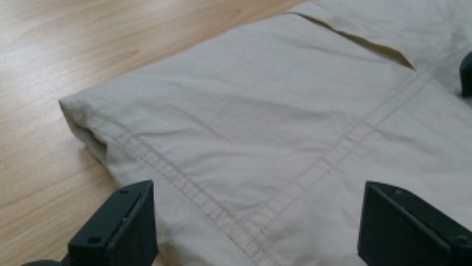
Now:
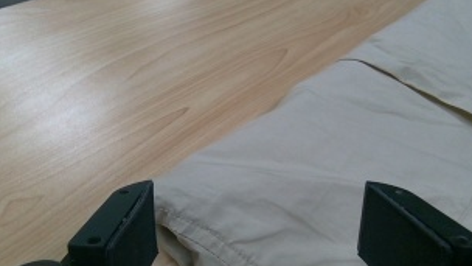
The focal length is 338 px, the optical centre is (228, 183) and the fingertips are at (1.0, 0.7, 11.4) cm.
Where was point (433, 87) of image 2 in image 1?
[363, 32]
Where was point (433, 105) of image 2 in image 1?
[359, 46]
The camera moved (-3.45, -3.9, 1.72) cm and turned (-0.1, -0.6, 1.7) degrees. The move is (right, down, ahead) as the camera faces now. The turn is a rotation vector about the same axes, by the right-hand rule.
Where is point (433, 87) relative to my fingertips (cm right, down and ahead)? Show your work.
Same point in image 1: (363, 32)
Lens distortion: small
Corrected for the turn = (363, 32) rotated by (0.1, 0.6, -1.7) degrees = (363, 27)
Disparity in x = 363 - 433 = -70 px
Pixels from centre = 363 - 228 = 135 px
Depth = (focal length · move right - pixels from centre · move ahead) / disparity = (338 · (-3.45) - 135 · 1.72) / (-70) = (-1166.1 - 232.2) / (-70) = -1398.3 / (-70) = 20.0 cm
Right of the camera ≈ 12.3 cm
Down from the camera ≈ -5.7 cm
From the fingertips = (right, down, depth) - fingertips = (12.3, -5.7, 20.0) - (1.0, 0.7, 11.4) = (11.3, -6.4, 8.6) cm
Between the fingers? no
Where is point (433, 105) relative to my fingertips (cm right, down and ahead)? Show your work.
Same point in image 1: (359, 46)
Lens distortion: small
Corrected for the turn = (359, 46) rotated by (0.1, 0.6, -1.7) degrees = (359, 41)
Disparity in x = 359 - 433 = -74 px
Pixels from centre = 359 - 228 = 131 px
Depth = (focal length · move right - pixels from centre · move ahead) / disparity = (338 · (-3.45) - 131 · 1.72) / (-74) = (-1166.1 - 225.32) / (-74) = -1391.42 / (-74) = 18.8 cm
Right of the camera = (x - centre x) · depth / focal length = (433 - 228) · 18.8 / 338 = 11.4 cm
Down from the camera = (y - centre y) · depth / focal length = (105 - 183) · 18.8 / 338 = -4.3 cm
From the fingertips = (right, down, depth) - fingertips = (11.4, -4.3, 18.8) - (1.0, 0.7, 11.4) = (10.4, -5.0, 7.4) cm
Between the fingers? no
